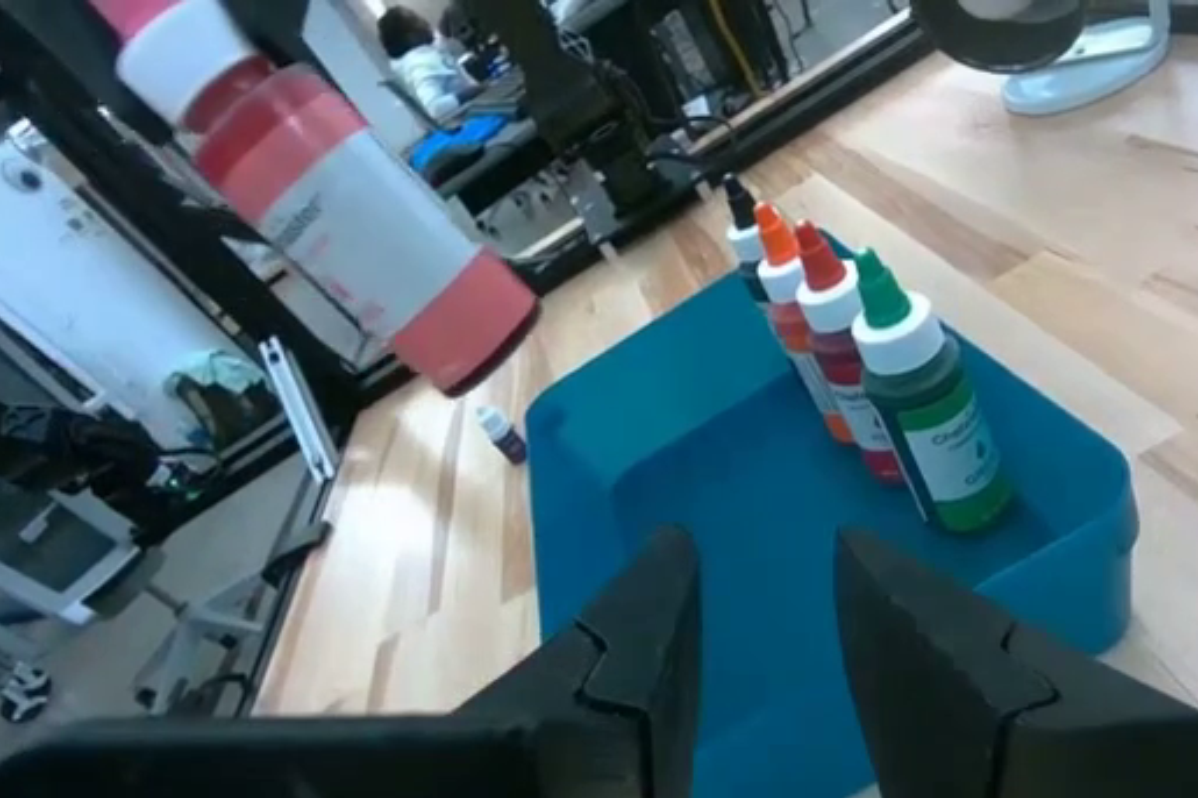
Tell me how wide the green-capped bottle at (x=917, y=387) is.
roughly 3.1 centimeters

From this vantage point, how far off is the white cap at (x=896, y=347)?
roughly 24.3 centimeters

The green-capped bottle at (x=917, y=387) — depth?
roughly 24.9 centimeters

